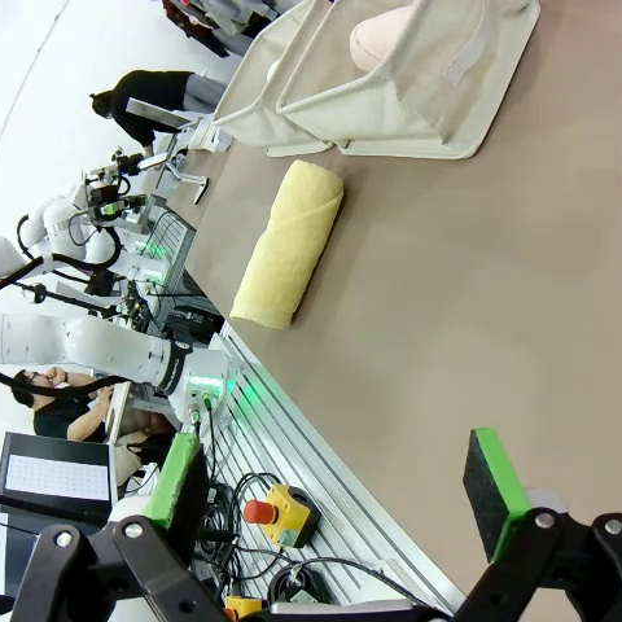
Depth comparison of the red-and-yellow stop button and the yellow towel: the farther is the red-and-yellow stop button.
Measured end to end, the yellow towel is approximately 21.1cm.
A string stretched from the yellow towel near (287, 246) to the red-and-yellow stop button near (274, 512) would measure 39.2cm.
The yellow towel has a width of 8.0cm.
